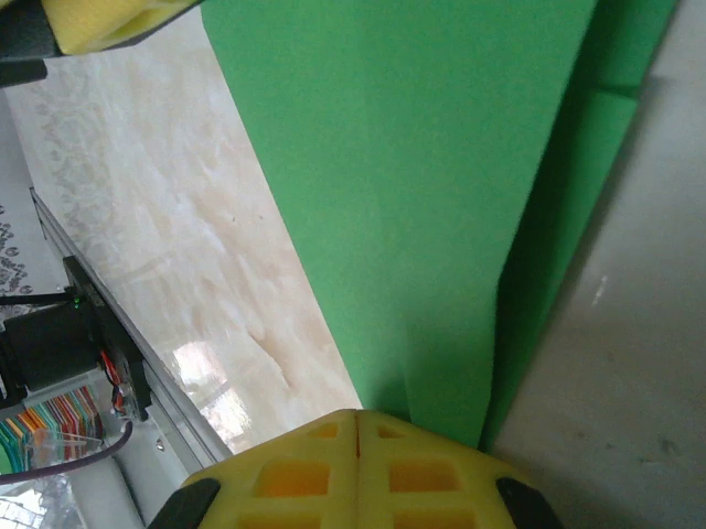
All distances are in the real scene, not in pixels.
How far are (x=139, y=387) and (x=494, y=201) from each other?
1.062 feet

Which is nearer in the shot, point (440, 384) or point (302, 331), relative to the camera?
point (440, 384)

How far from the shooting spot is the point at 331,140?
0.08 meters

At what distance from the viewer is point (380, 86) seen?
0.226ft

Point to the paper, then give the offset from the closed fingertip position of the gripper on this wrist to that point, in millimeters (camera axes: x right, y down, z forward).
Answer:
[441, 165], offset (13, -51, -28)

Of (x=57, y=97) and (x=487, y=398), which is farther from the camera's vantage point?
(x=57, y=97)

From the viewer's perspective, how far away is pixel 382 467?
0.223 ft

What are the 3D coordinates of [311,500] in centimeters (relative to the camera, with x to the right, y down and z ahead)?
(-0.6, 3.2, 5.9)

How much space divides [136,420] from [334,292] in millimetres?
355

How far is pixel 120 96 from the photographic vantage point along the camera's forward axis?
0.566 ft

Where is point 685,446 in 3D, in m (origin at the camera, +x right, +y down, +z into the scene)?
(0.039, 0.021, 0.051)

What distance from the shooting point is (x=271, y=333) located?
0.420ft

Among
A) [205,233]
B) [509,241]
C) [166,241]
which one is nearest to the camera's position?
[509,241]

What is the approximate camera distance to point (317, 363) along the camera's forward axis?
11.3 centimetres

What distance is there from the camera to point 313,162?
0.09 metres

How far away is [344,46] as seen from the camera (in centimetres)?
7.2

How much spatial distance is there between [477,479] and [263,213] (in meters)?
0.08

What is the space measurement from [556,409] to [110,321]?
0.35m
